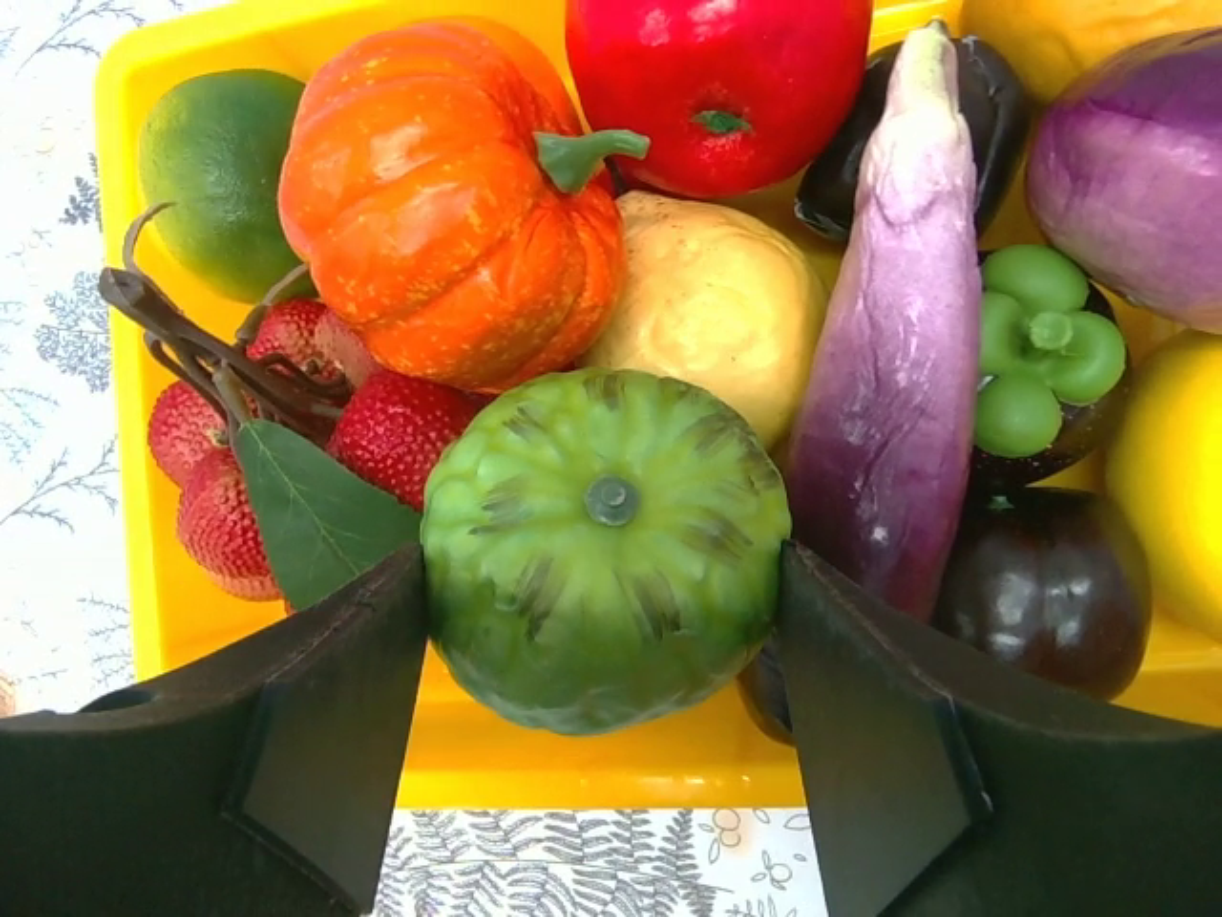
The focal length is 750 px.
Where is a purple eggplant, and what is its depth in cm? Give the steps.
Pixel: (907, 365)
Opposite edges: (831, 299), (978, 336)
Apparent size = sqrt((978 - 831)**2 + (336 - 299)**2) = 152 px
Physical size ~ 3.1 cm
Depth = focal length * physical size / apparent size = 750 * 3.1 / 152 = 15.3 cm
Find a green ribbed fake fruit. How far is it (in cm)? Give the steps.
Pixel: (602, 547)
Opposite edges: (427, 568), (790, 529)
Apparent size = sqrt((790 - 427)**2 + (568 - 529)**2) = 365 px
Physical size ~ 6.7 cm
Depth = focal length * physical size / apparent size = 750 * 6.7 / 365 = 13.8 cm
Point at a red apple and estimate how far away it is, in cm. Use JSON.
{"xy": [716, 79], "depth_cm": 16.7}
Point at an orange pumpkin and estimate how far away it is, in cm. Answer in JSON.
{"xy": [449, 191], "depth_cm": 13.8}
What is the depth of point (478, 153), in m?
0.141
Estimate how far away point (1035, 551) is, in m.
0.184
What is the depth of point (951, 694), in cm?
7.7
